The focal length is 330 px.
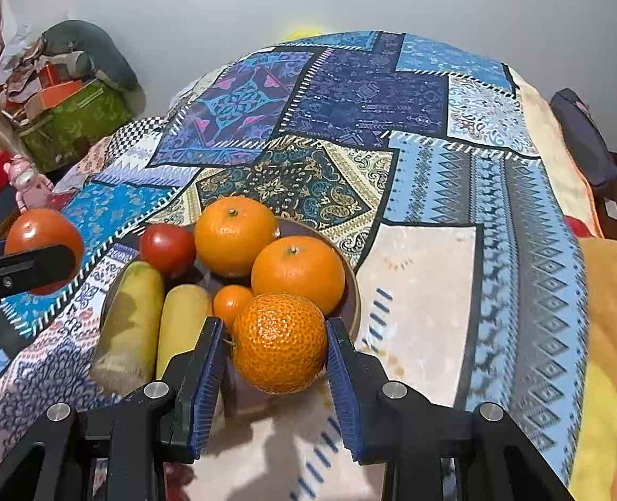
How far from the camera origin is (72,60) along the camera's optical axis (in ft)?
3.454

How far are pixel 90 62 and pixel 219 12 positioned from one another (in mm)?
665

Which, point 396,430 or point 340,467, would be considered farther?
point 340,467

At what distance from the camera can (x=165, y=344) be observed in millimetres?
172

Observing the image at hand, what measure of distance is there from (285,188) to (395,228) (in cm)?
12.1

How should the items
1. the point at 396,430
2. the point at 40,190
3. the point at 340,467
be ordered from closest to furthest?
the point at 396,430, the point at 340,467, the point at 40,190

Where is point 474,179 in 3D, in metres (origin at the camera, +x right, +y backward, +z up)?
(0.177, -0.313, 0.074)

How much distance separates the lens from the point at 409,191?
1.047 feet

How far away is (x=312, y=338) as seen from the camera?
0.354 feet

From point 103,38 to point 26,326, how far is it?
1.507 metres

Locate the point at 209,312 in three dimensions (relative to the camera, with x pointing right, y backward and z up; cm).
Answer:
(-6.3, -20.3, -4.0)

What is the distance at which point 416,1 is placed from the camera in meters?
0.932

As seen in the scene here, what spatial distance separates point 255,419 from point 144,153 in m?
0.448

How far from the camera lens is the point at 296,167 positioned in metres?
0.350

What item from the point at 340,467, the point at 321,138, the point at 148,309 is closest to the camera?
the point at 340,467

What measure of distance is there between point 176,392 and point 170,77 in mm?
1626

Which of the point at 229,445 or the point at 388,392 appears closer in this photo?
the point at 388,392

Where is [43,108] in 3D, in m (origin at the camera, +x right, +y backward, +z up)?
(-1.104, -0.968, 0.616)

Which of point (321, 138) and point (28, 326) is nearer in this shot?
point (28, 326)

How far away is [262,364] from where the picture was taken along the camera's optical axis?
103 millimetres

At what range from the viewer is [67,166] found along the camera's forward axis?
1.216 meters

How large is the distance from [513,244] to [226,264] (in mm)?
219

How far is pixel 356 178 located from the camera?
13.47 inches
